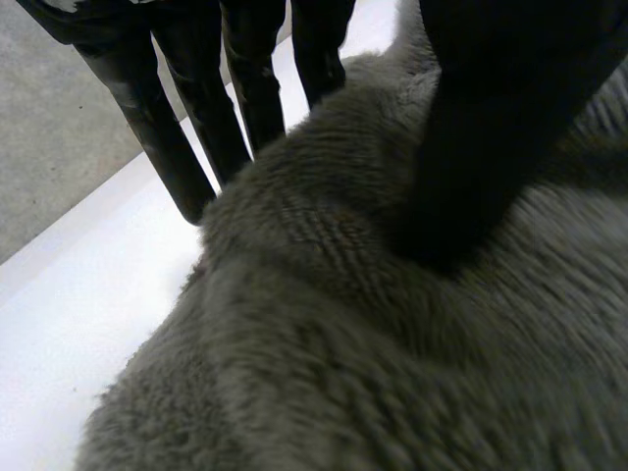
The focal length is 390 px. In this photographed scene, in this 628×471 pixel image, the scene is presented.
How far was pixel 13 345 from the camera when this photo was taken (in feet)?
0.913

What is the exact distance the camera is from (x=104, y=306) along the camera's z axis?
0.262 metres

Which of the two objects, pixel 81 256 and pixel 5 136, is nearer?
pixel 81 256

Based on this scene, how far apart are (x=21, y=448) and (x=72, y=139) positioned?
0.415 metres

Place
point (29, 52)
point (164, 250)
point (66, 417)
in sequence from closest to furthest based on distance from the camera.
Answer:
point (66, 417) < point (164, 250) < point (29, 52)

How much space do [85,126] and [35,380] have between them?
1.242ft

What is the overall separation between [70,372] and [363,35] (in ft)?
1.539

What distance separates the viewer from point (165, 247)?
0.942 ft

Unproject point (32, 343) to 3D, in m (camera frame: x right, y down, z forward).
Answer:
(-0.198, 0.074, 0.268)

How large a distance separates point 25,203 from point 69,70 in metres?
0.175

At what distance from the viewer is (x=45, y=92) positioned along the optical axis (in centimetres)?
46.6

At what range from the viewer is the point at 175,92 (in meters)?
0.553

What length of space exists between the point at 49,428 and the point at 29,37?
0.462 m

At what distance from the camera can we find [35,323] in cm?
28.9

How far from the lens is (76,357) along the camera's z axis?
232 mm

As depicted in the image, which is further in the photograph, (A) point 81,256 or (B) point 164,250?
(A) point 81,256

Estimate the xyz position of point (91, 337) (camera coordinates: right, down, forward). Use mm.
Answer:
(-141, 62, 241)

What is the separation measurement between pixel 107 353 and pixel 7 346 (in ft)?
0.397

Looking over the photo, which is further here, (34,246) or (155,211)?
(34,246)

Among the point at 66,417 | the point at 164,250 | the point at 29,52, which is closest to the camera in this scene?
the point at 66,417

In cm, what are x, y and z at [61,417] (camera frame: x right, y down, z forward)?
(-13.1, 9.2, 19.7)

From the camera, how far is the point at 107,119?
1.684 ft

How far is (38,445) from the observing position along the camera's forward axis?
18.7 centimetres
